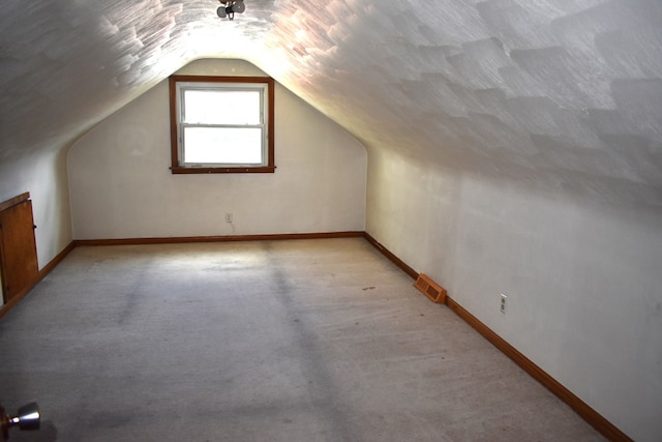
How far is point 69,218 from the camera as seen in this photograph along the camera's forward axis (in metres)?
5.64

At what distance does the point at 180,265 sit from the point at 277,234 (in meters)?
1.36

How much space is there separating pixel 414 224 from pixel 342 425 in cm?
255

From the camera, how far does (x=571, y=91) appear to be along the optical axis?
1.73m

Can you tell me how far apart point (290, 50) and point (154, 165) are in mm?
2623

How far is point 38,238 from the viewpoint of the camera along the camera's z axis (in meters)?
4.61

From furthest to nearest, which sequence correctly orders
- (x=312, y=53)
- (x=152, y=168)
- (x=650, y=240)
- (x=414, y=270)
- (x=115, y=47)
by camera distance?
(x=152, y=168) > (x=414, y=270) > (x=312, y=53) > (x=115, y=47) > (x=650, y=240)

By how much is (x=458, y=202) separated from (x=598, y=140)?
78.5 inches

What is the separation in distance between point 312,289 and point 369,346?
46.1 inches

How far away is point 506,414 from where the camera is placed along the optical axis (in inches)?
103

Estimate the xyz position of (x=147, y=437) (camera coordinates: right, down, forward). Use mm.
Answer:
(-821, 967, 2412)

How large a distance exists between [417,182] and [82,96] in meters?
2.69

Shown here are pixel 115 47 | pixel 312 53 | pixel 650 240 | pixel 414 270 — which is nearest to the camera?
pixel 650 240

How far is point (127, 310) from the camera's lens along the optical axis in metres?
3.96

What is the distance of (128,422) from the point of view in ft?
8.27

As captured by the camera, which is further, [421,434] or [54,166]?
[54,166]

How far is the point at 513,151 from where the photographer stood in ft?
8.79

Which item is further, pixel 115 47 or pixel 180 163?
pixel 180 163

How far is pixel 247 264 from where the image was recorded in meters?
5.20

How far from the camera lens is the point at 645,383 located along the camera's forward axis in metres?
2.24

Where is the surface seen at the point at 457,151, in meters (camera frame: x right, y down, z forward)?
(0.80, -0.44, 3.41)

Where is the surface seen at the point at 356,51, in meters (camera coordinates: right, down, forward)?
(0.13, -0.88, 2.79)
